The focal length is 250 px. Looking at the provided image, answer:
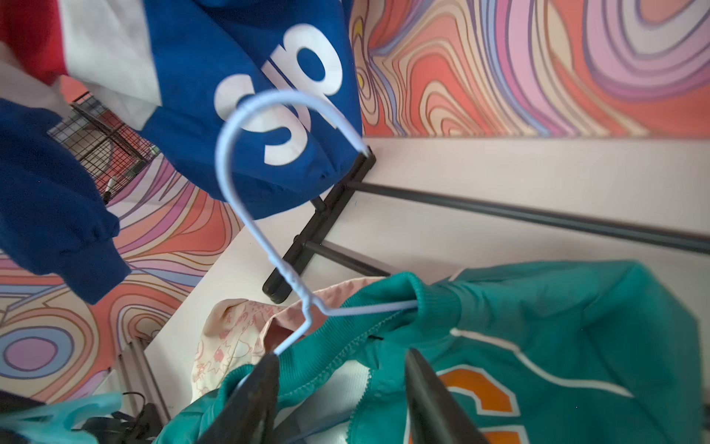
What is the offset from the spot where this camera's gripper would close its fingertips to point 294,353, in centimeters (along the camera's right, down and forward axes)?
(-3.5, 3.7, 8.1)

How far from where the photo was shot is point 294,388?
17.4cm

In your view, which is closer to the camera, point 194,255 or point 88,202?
point 88,202

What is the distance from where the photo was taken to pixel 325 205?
20.95 inches

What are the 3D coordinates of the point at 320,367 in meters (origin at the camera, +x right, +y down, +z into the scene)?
(-0.016, 0.095, 0.174)

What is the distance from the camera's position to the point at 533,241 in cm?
35.4

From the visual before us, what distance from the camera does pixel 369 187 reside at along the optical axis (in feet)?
1.755

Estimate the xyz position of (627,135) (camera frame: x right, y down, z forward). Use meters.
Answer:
(0.465, -0.131, 0.405)

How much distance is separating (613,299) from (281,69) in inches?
15.79

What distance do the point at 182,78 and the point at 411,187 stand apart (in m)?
0.412

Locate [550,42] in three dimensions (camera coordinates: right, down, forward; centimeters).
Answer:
(32.1, -25.8, 38.3)

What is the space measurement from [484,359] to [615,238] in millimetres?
273

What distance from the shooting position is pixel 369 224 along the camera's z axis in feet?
1.653

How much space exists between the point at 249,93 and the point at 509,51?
0.433 m

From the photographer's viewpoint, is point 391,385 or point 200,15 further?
point 200,15

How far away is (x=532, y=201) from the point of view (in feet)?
1.287

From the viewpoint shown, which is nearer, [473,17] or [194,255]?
[473,17]

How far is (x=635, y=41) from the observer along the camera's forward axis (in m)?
0.336

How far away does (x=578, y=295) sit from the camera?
0.162 m

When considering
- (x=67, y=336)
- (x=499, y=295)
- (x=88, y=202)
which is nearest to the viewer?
(x=499, y=295)

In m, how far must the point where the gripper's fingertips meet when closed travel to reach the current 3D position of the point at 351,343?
0.089

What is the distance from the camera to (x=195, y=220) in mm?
663

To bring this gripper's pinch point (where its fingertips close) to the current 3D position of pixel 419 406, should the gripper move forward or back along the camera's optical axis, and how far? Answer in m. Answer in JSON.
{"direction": "back", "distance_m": 0.017}

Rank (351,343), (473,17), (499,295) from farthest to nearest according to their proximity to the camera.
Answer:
1. (473,17)
2. (351,343)
3. (499,295)

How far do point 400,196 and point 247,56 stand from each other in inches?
13.02

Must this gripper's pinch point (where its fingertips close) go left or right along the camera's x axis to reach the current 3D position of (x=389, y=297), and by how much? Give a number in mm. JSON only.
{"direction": "right", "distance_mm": 30}

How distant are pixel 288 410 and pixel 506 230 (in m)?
0.367
